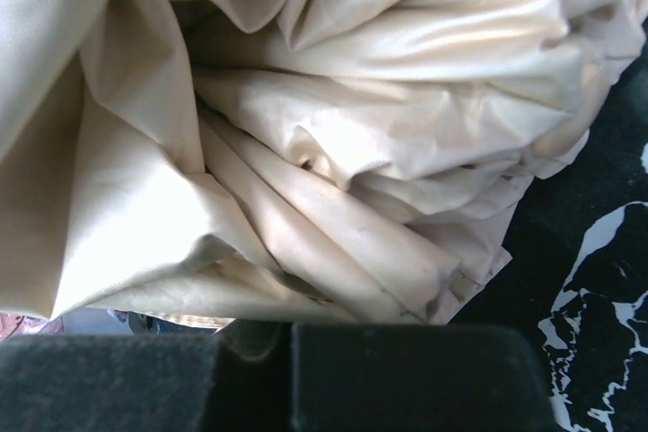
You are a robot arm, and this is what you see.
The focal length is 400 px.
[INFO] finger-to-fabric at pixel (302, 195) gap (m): 0.08
